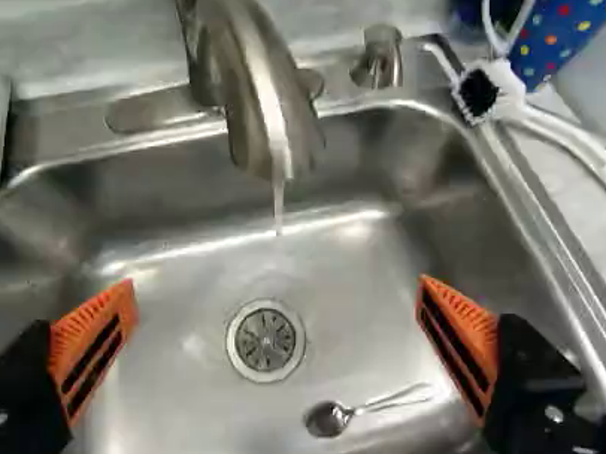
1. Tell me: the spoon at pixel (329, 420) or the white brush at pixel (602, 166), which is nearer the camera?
The white brush
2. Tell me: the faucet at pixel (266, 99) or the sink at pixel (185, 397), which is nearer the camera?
The faucet
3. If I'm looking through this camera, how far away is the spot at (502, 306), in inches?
About 16.6 inches
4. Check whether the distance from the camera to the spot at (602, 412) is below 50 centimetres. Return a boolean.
True
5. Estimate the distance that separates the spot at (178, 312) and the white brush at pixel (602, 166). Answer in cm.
About 54.4 centimetres
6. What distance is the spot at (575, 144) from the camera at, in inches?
About 15.6 inches
